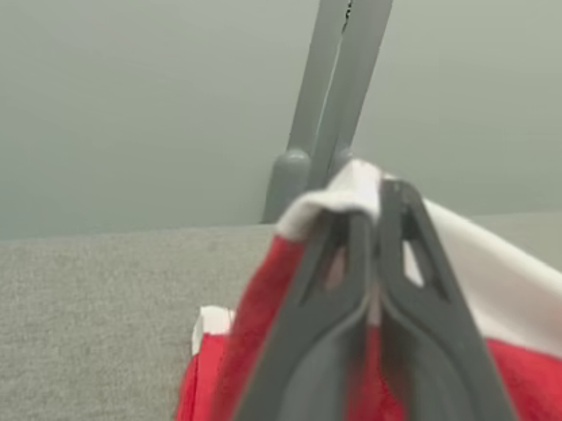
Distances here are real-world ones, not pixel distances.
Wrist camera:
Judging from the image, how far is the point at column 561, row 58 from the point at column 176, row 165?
Just about 43.9 cm.

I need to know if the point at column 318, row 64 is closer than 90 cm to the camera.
yes

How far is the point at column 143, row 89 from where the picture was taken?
It's about 58.7 cm away.

